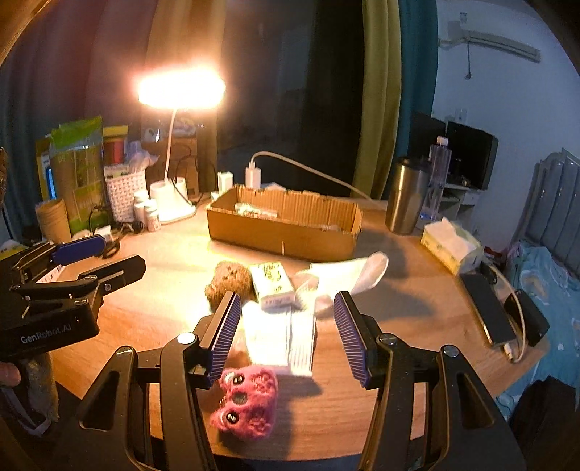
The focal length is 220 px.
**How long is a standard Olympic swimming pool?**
A standard Olympic swimming pool is 50 metres long.

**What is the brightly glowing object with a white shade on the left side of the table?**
It is a table lamp that is switched on.

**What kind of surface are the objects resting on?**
A wooden tabletop

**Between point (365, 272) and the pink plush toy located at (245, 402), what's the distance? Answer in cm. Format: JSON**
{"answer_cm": 20.3}

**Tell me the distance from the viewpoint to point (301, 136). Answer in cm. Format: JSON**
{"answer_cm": 94.5}

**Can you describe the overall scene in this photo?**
A cluttered wooden table stands in a room with a dark window and curtains behind it. On it are a lit lamp, an open cardboard box, a metal tumbler, a pink toy, a brown item and some white material. Black gripper parts reach in from the left and the bottom of the view.

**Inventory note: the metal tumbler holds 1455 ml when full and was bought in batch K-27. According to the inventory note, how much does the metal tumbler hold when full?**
1455 ml

